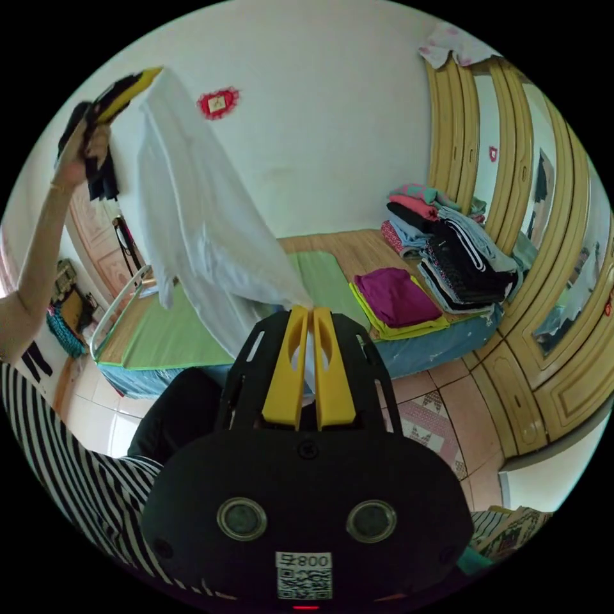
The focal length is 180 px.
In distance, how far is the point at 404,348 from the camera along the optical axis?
2.587 feet

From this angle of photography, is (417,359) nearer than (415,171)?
Yes

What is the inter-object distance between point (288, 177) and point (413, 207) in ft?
3.36

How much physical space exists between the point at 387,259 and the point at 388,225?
0.42 m

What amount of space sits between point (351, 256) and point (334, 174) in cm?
73.8

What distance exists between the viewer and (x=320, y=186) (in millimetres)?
1302

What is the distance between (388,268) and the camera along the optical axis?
1.04 meters

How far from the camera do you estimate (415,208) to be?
3.588ft

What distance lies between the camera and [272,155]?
107.7cm

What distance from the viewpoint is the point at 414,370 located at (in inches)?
37.04

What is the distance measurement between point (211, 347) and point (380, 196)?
1806 mm

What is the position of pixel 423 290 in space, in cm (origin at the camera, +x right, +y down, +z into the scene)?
(66.4, -13.3, 91.8)

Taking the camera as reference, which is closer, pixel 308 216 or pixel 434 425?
pixel 434 425

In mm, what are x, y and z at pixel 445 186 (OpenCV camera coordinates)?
(1187, -1100, 1058)

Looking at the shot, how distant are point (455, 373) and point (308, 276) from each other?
59.79 inches

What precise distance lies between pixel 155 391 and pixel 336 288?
1.25 metres

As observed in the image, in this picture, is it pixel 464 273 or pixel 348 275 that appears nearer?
pixel 464 273

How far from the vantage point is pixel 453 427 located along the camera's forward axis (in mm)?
941

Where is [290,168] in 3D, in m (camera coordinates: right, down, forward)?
(-0.151, -1.158, 1.171)

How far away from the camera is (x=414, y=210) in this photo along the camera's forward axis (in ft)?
3.66

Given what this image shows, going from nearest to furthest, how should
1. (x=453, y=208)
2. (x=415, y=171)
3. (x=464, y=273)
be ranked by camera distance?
(x=464, y=273), (x=453, y=208), (x=415, y=171)

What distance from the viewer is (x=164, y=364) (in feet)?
2.40

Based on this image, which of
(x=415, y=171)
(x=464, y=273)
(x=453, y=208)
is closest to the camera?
(x=464, y=273)
